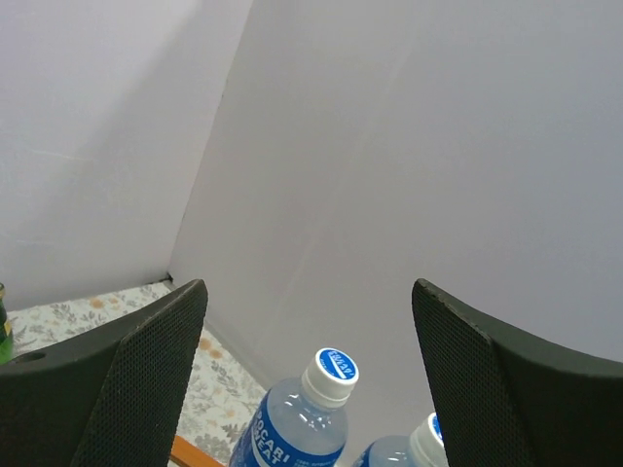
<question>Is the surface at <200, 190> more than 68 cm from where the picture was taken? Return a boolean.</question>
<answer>True</answer>
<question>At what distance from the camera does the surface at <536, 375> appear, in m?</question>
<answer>It's roughly 0.067 m from the lens.</answer>
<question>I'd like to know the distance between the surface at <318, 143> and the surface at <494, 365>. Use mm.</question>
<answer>It's about 725 mm.</answer>
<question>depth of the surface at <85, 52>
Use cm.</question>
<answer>64.3 cm.</answer>
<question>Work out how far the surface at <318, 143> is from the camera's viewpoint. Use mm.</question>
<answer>774 mm or so.</answer>
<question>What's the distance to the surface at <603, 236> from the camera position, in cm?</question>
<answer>About 52.5 cm.</answer>
